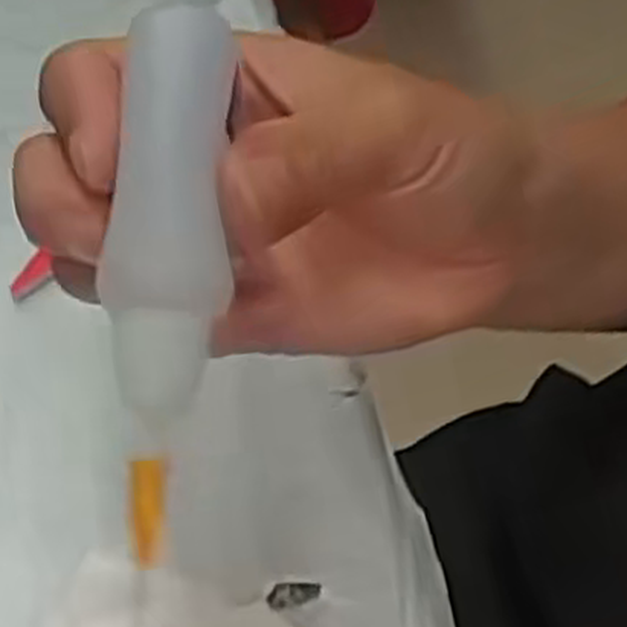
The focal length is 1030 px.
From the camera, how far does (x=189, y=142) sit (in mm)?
169

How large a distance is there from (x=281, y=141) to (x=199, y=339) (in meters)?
0.04

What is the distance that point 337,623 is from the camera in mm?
285

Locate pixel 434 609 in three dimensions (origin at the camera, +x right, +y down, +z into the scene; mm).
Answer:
(35, 86, 295)

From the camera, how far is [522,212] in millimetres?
229

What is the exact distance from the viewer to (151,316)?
0.17 metres

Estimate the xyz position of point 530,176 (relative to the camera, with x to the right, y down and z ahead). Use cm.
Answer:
(4.5, -2.8, 22.9)

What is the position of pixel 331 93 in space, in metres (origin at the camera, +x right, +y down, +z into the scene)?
(0.003, -0.041, 0.205)

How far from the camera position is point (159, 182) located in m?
0.17

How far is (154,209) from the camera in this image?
16.6 centimetres

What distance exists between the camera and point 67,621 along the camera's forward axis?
28.0cm

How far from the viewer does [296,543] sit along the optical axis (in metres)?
0.30

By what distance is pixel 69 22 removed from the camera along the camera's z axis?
0.41 m
